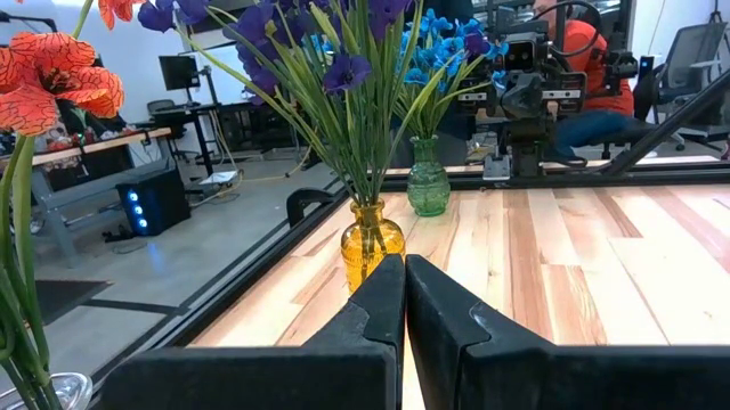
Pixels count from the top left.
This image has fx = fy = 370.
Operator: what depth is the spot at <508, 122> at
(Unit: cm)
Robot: Maybe 68.3 cm.
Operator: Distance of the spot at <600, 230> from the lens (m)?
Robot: Approximately 0.514 m.
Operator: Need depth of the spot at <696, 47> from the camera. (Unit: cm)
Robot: Close to 356.3 cm.
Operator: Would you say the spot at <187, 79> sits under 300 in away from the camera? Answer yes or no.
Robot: Yes
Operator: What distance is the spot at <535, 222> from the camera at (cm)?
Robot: Depth: 56.6 cm.
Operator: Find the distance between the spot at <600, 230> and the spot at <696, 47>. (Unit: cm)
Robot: Just about 448.1 cm.
